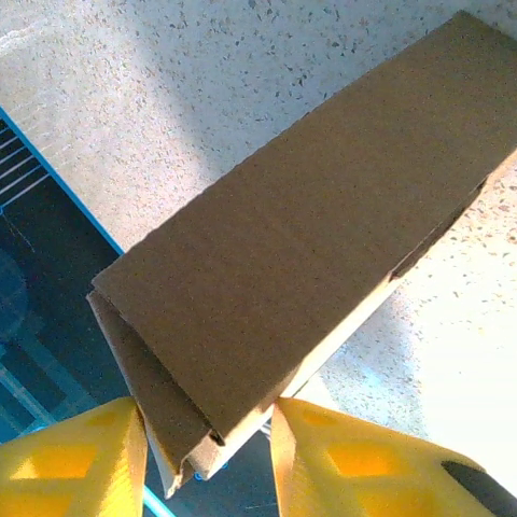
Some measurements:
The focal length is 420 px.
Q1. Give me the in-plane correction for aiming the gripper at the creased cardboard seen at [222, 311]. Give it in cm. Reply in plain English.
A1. Before approaching the creased cardboard seen at [222, 311], the arm must first move 0.2 centimeters right and 2.5 centimeters up.

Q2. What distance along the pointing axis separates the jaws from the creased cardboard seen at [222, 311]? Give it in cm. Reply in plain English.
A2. Counting only the direction the gripper points, the creased cardboard seen at [222, 311] is ahead of the jaw tips by 0.5 centimeters.

